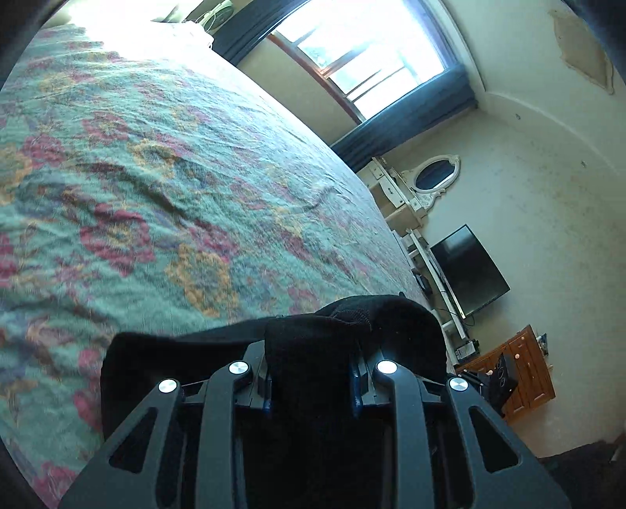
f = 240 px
Q: Seen from the camera, which is farther off, the spot at (406,195) or the floral bedspread at (156,195)?
A: the spot at (406,195)
Q: Tell me the distance from the viewpoint to the spot at (111,231).
A: approx. 0.16 m
Q: What is the true 3D distance from the spot at (214,233) to the floral bedspread at (156,195)?
A: approx. 0.09 m
Q: Depth of the spot at (413,228) from the viewer?
A: approx. 2.60 m
